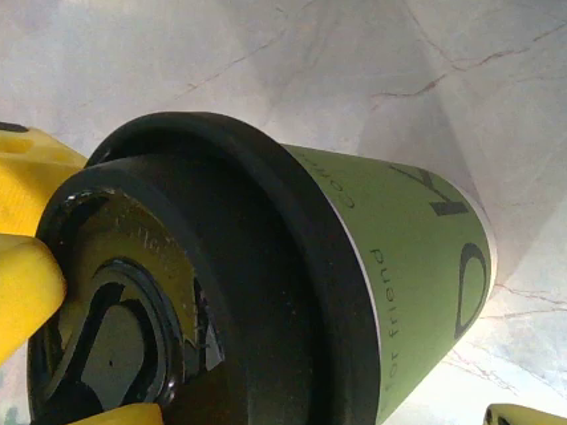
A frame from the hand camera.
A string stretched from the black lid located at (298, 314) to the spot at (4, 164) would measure 0.105 m.
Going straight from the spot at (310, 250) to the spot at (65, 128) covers 0.316 m.
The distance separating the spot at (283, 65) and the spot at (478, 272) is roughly 0.127 m.
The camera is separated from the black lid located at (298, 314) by 0.071 m.
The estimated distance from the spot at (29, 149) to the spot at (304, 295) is 0.110 m.
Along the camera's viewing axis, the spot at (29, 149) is 0.150 m out.
